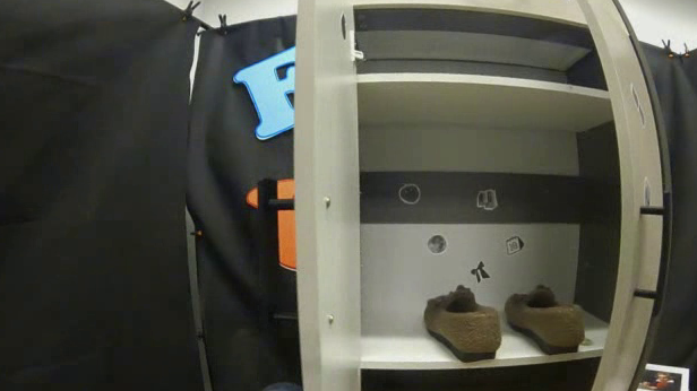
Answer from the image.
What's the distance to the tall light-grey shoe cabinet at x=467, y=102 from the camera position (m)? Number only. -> 0.580
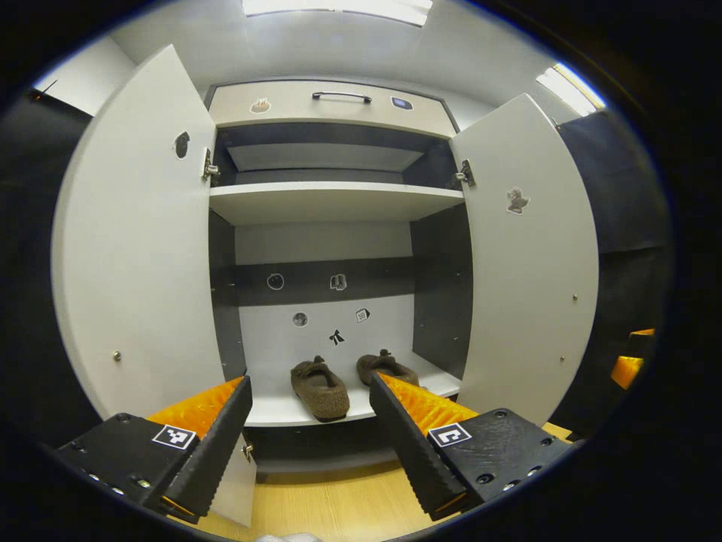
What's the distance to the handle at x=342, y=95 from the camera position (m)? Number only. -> 0.372
